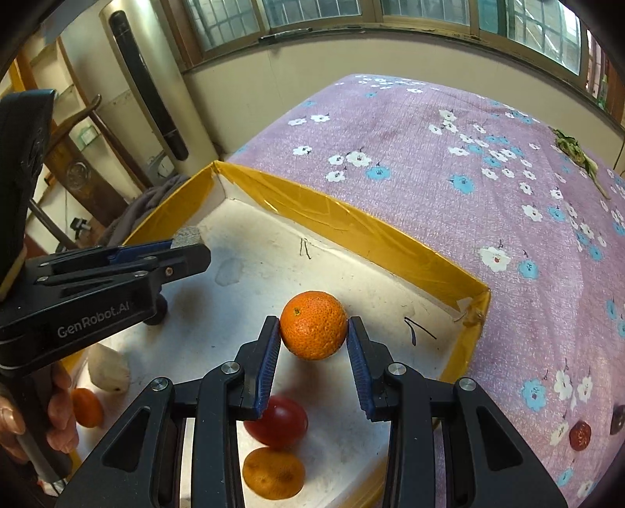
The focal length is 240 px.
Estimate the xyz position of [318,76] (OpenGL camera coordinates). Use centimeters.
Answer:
(4.4, 94.4, -96.5)

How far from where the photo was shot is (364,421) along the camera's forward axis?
0.107m

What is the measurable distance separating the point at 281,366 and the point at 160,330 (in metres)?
0.101

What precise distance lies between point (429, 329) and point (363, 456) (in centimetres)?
8.3

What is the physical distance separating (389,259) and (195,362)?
141mm

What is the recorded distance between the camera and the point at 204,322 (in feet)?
0.499

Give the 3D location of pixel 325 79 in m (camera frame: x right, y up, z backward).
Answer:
(0.075, 0.923, -0.969)

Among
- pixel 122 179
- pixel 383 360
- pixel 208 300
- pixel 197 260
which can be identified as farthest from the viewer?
pixel 122 179

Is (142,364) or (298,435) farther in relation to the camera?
(142,364)

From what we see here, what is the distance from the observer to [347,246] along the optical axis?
0.156 meters

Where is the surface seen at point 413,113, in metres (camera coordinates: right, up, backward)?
(0.142, 0.202, -0.264)

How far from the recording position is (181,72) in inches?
45.55

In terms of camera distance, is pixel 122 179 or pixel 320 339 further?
pixel 122 179

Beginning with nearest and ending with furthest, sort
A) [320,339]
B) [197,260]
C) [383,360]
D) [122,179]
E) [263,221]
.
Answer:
[383,360] < [320,339] < [197,260] < [263,221] < [122,179]

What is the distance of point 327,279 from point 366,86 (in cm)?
39.3

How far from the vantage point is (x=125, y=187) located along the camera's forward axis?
1351 mm

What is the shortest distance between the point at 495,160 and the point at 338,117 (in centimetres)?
21.4

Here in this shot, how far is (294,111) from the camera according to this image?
1.060ft

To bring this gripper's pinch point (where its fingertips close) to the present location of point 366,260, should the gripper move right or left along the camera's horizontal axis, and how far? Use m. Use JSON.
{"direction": "right", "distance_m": 0.035}

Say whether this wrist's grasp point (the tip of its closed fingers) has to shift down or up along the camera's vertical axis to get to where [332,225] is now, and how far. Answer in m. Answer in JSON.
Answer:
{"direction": "up", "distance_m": 0.059}

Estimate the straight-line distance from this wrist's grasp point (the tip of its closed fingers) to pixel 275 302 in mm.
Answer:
35

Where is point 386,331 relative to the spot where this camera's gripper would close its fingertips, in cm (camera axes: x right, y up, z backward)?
(4.4, -0.5, -0.3)

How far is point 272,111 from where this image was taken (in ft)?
4.204

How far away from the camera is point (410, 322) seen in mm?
132

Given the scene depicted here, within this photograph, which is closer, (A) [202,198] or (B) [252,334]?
(B) [252,334]

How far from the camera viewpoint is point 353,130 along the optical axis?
26.0 cm
